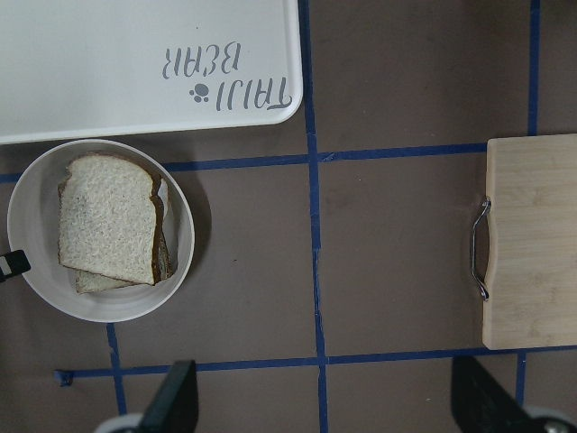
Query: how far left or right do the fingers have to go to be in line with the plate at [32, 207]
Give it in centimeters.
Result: 29.4 centimeters left
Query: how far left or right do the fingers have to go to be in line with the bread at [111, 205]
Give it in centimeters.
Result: 19.3 centimeters left
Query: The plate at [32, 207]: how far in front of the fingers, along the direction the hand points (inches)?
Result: 11.8 inches
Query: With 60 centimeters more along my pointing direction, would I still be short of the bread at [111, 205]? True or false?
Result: false
